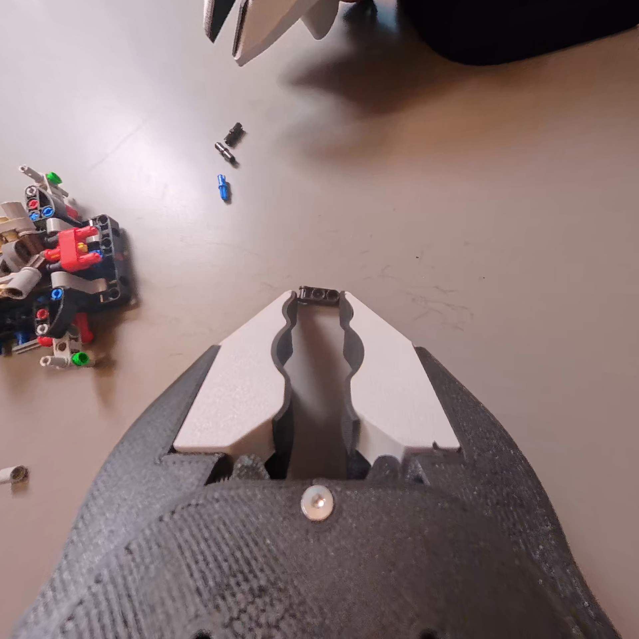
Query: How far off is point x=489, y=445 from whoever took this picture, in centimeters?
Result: 6.4 cm
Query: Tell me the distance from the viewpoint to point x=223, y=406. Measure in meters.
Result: 0.073 m
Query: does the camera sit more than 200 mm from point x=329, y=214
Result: no
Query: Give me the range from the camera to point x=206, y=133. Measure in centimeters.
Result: 18.4 cm
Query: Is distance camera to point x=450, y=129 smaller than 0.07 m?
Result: no
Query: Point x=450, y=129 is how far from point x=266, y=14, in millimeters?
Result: 126 mm
